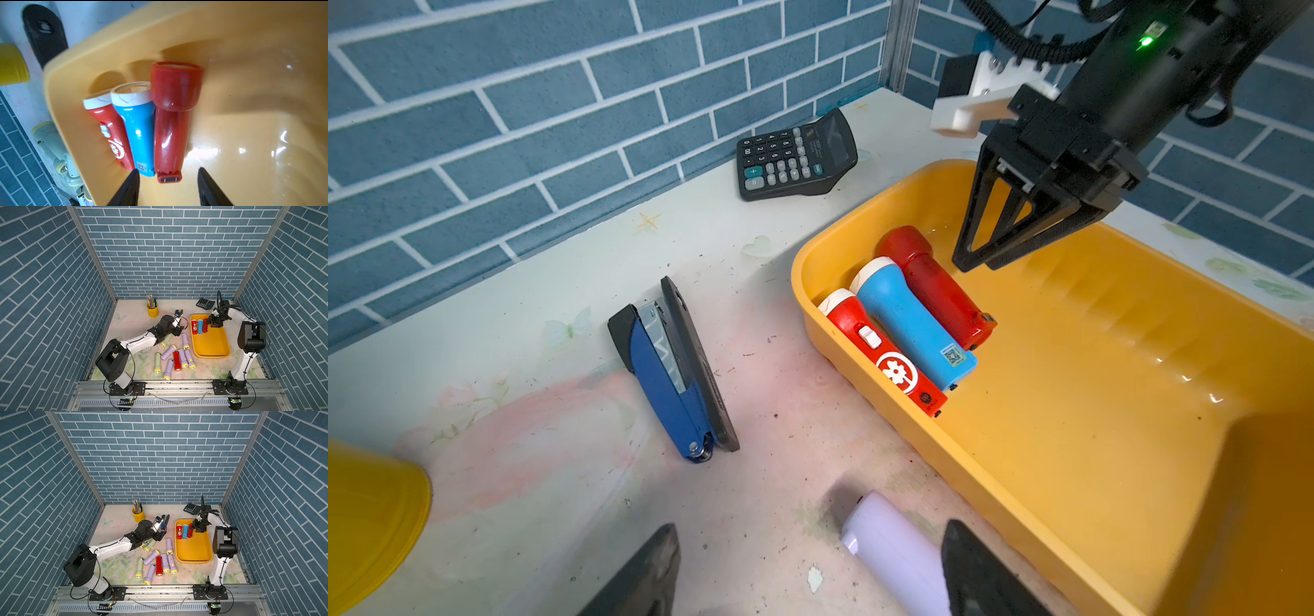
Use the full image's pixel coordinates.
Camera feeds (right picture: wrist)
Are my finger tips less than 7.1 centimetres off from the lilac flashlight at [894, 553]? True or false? False
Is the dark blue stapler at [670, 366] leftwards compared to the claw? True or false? True
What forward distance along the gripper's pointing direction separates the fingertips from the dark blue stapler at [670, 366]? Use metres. 0.159 metres
